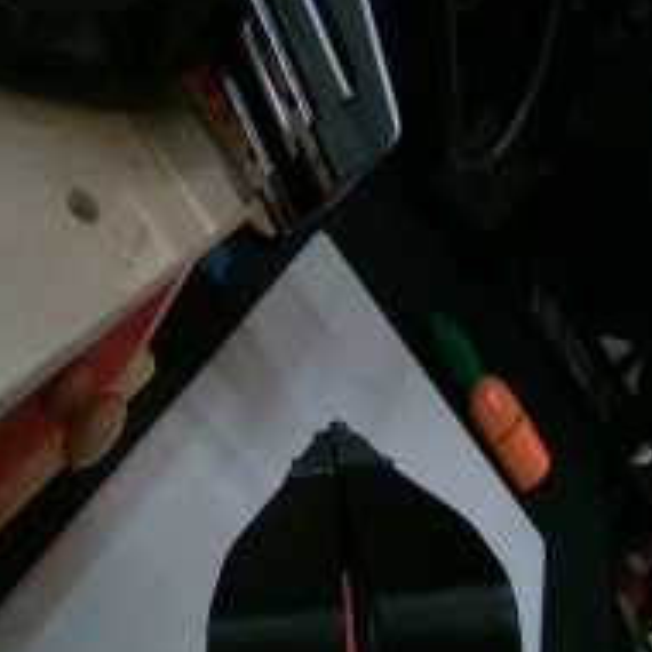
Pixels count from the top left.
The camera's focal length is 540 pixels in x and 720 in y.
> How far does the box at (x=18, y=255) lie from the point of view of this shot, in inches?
It's about 4.8 inches away.
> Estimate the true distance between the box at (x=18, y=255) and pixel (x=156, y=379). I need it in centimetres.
Straight line: 14.6 centimetres.
